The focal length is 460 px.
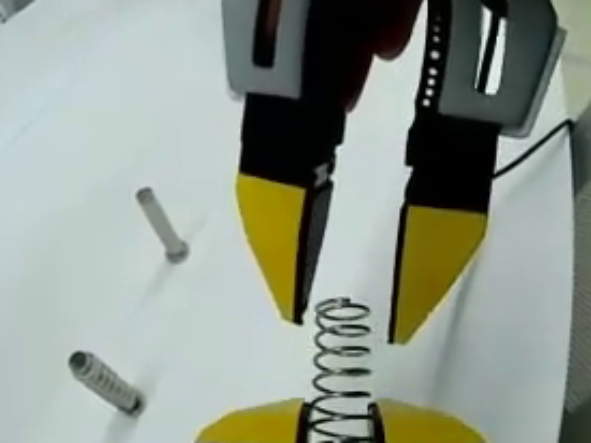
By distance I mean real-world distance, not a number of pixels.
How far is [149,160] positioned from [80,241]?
9.4 cm

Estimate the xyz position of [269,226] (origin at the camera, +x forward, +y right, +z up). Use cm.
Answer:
(12.5, -0.7, -0.2)

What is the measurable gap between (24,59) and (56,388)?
64.9 cm

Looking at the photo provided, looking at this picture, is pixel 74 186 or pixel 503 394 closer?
pixel 503 394

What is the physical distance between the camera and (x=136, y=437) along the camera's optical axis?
0.725ft

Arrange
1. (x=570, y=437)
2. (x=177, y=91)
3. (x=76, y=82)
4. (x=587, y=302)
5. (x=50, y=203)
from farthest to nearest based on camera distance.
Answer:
1. (x=76, y=82)
2. (x=177, y=91)
3. (x=50, y=203)
4. (x=587, y=302)
5. (x=570, y=437)

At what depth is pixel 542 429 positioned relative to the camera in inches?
7.18

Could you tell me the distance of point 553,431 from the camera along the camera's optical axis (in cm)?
18.0

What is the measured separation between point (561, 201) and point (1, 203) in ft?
1.609

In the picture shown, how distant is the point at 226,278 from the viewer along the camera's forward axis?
0.281 metres

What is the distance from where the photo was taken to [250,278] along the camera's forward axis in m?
0.278

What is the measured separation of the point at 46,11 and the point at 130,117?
2.268 feet

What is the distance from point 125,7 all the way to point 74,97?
11.70 inches

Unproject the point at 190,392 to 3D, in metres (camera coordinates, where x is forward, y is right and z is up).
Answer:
(0.235, -0.060, -0.094)

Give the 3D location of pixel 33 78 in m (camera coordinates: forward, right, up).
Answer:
(0.580, -0.402, 0.205)

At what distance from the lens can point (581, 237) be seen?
26.7 centimetres

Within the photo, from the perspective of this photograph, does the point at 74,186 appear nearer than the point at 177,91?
Yes

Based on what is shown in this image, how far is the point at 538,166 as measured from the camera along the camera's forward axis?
291 mm

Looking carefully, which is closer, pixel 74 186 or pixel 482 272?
pixel 482 272

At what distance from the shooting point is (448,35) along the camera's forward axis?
0.096 metres

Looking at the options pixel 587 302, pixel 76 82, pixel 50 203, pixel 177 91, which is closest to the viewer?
pixel 587 302

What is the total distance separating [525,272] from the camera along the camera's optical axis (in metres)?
0.242
